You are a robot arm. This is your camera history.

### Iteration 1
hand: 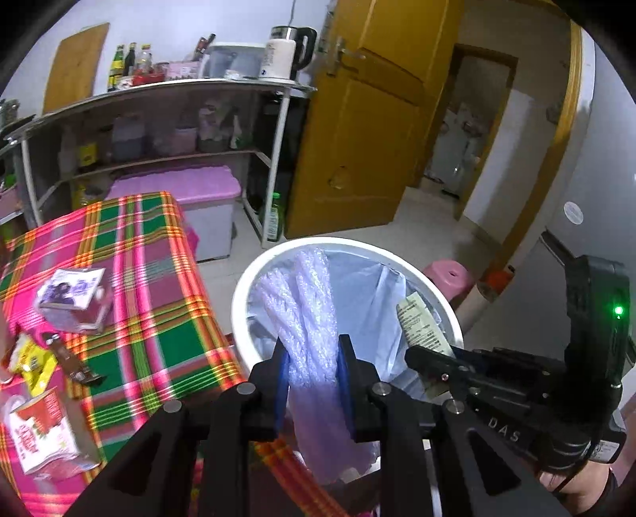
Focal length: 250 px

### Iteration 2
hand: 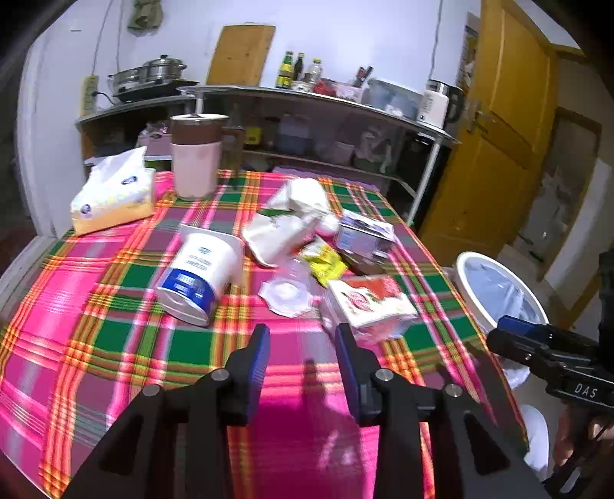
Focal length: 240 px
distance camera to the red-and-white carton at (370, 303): 0.189 meters
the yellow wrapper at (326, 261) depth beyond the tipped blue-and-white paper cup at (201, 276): 0.085 meters
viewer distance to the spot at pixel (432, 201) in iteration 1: 2.387 meters
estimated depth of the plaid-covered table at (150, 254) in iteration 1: 0.235 meters
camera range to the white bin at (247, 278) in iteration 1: 0.234 meters
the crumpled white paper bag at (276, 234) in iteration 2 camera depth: 0.230 meters
